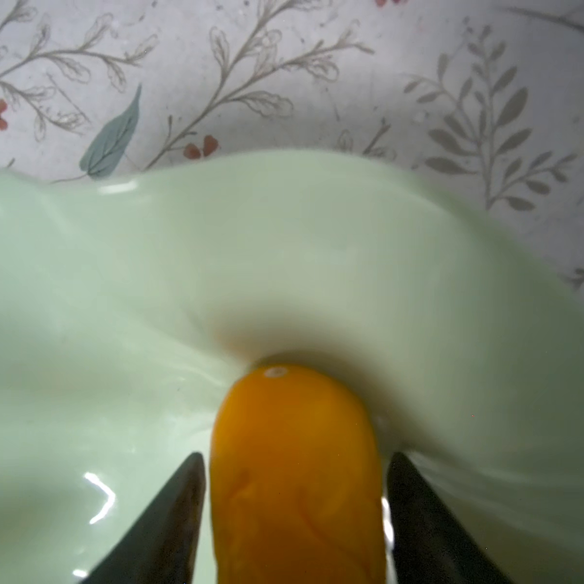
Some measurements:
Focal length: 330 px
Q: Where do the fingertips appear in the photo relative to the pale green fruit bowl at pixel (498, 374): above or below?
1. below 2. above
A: 1
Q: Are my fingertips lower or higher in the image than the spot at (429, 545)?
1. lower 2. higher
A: 2
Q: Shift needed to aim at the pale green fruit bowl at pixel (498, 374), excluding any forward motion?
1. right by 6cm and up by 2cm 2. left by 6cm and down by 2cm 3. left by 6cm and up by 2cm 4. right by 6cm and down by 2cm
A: 1
